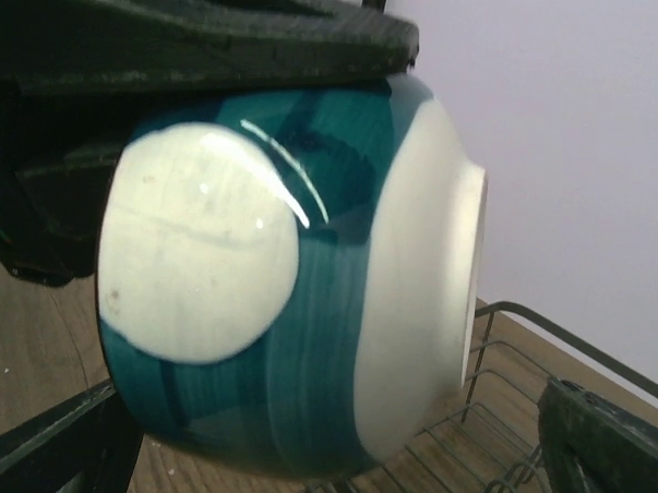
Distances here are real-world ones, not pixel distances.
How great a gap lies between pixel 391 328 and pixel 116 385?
0.051 m

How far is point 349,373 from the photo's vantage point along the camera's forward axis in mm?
70

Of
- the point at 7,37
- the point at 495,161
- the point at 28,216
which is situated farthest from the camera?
the point at 495,161

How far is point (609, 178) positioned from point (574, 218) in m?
0.060

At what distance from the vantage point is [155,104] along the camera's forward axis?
8.1cm

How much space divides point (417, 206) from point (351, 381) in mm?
31

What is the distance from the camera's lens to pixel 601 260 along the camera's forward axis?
0.500 m

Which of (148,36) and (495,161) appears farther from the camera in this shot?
(495,161)

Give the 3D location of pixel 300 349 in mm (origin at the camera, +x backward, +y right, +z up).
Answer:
(-67, -4, -16)

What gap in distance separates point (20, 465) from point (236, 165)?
0.177 feet

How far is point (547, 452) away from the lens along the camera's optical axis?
0.292 feet

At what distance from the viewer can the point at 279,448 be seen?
0.244 feet

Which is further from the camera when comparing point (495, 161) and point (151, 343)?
point (495, 161)

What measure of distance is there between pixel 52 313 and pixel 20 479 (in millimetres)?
423

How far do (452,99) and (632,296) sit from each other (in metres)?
0.357

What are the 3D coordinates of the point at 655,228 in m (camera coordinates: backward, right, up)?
(-0.455, 0.355, 0.020)

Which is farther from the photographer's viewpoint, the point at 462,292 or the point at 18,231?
the point at 18,231

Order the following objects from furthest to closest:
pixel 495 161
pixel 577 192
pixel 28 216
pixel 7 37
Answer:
pixel 495 161 → pixel 577 192 → pixel 28 216 → pixel 7 37

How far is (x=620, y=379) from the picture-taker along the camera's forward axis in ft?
1.628

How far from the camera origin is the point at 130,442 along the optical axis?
90 millimetres

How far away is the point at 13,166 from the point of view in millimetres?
86

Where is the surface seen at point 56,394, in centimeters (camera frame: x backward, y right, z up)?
(-33.2, -21.5, -11.6)

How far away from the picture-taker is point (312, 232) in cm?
6.6
